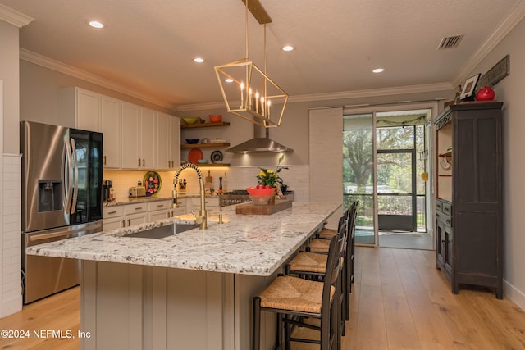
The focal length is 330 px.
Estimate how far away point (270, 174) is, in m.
2.918
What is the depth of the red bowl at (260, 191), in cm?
283.2
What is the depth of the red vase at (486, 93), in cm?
323.7
